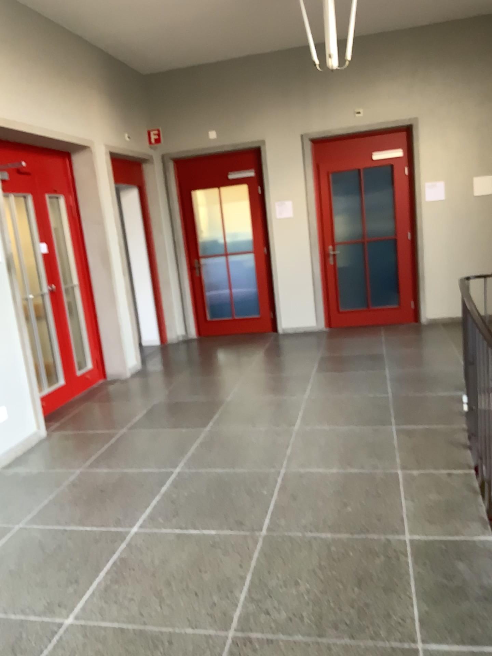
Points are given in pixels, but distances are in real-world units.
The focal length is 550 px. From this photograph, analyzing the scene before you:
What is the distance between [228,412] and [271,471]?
1.13 meters

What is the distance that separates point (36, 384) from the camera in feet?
14.3

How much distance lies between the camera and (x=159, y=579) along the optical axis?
2.46 meters

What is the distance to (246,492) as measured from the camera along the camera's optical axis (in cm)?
316

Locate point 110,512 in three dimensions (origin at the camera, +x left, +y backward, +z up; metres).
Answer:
(0.77, -3.09, -1.05)

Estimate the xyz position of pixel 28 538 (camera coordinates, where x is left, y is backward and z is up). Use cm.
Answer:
(116, -291, -112)

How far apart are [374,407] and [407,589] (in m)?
2.10

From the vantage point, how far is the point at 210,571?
2.47 m

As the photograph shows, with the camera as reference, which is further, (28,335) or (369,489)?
(28,335)

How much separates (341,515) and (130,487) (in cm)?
131

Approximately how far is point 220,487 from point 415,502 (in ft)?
3.61

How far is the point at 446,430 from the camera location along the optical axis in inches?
146

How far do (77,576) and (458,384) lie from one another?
3.33 meters

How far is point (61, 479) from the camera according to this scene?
3.57 meters

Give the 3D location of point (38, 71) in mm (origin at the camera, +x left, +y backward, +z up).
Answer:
(1719, -4535, 2096)

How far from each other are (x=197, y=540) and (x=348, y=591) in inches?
32.1

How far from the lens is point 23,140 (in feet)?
15.1

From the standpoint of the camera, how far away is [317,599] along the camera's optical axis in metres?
2.22

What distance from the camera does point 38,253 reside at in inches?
193
